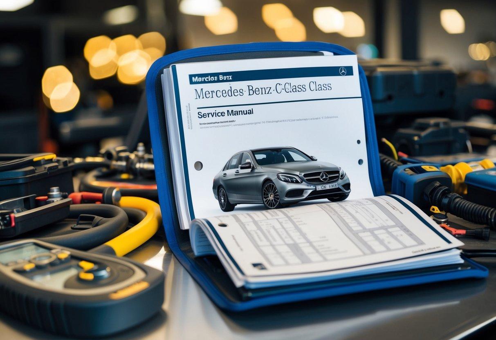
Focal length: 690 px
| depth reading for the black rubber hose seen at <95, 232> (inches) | 27.4 |
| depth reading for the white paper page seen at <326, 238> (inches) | 26.4 |
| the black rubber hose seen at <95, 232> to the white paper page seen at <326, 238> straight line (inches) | 9.1 |
